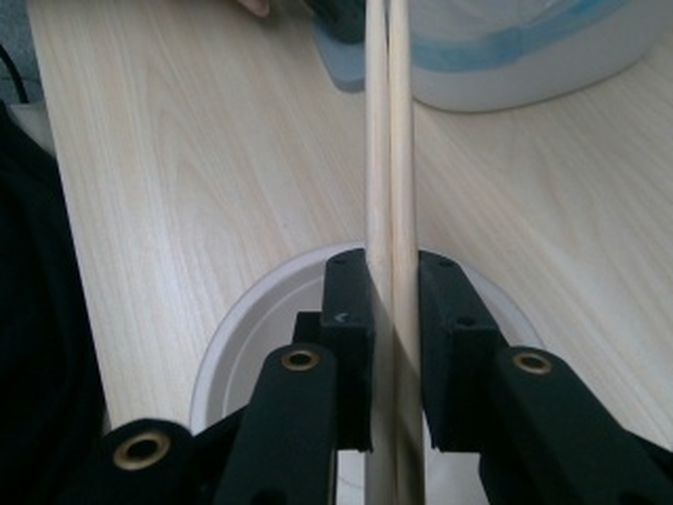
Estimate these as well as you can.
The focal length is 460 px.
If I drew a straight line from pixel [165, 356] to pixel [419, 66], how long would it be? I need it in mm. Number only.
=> 196
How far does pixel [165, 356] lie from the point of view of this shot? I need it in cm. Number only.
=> 21.9
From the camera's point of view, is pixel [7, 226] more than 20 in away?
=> no
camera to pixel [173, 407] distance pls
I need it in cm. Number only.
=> 20.9
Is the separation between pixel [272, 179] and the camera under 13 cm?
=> no
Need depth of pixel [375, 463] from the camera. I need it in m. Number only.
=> 0.085
